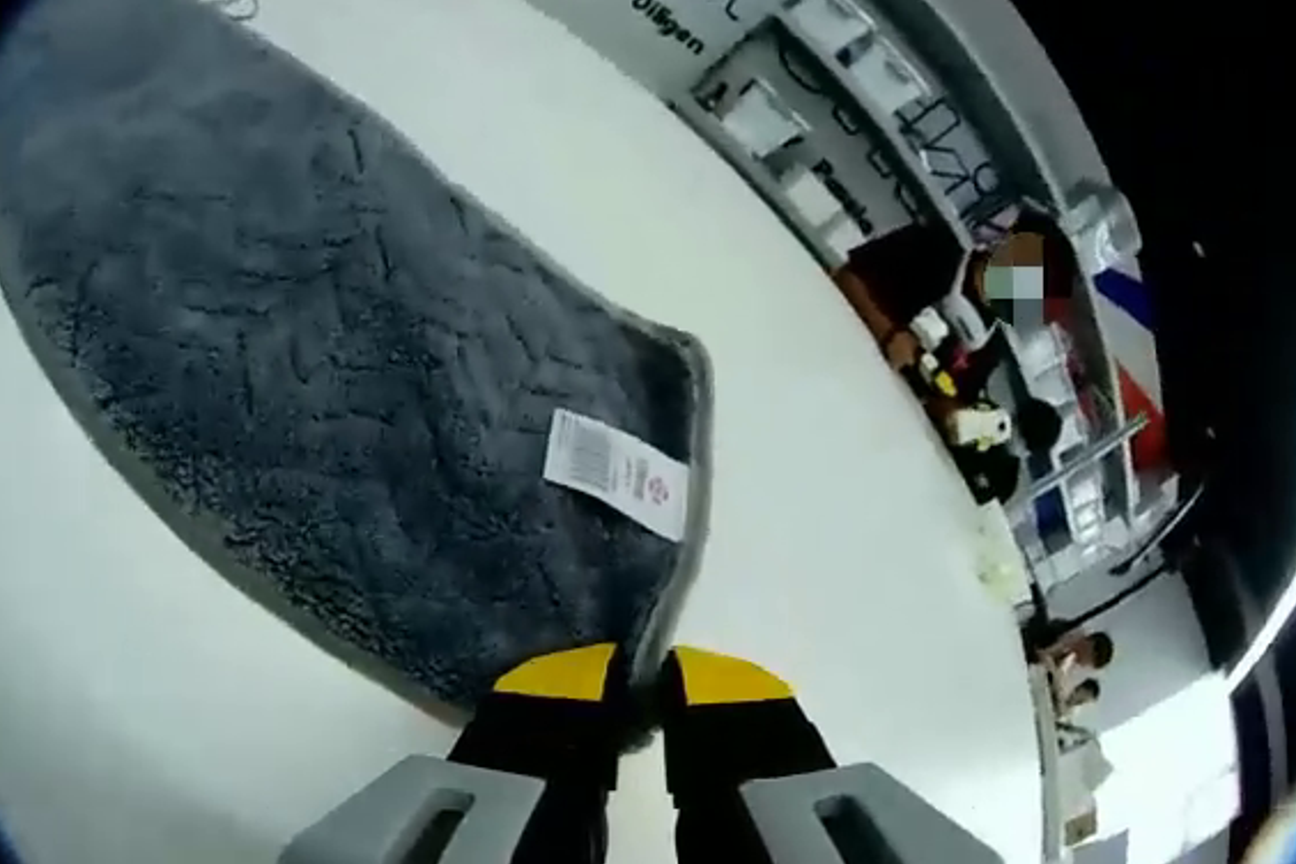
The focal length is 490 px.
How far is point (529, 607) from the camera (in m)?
0.11
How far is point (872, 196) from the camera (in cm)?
218.9
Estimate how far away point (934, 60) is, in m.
1.54
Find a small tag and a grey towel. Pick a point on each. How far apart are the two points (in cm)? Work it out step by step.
Small tag: pixel (596, 460), depth ≈ 14.5 cm
Grey towel: pixel (320, 352), depth ≈ 10.5 cm
Offset in the image plane ≈ 7.5 cm
Depth offset = 14.5 - 10.5 = 4.0 cm
Straight-line distance = √(offset in the image plane² + depth offset²) = √(7.5² + 4.0²) = 8.5 cm
